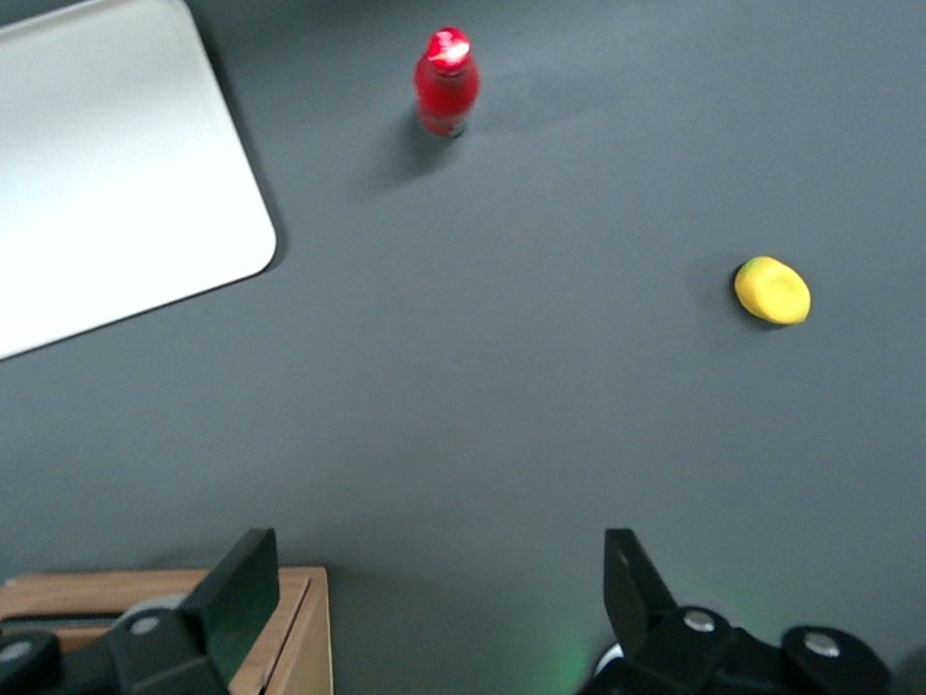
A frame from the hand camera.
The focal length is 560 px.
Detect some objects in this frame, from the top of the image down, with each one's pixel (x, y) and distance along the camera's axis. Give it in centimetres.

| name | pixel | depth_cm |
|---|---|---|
| red bottle | [446, 81] | 39.6 |
| yellow lemon | [769, 288] | 56.8 |
| wooden box | [291, 655] | 48.7 |

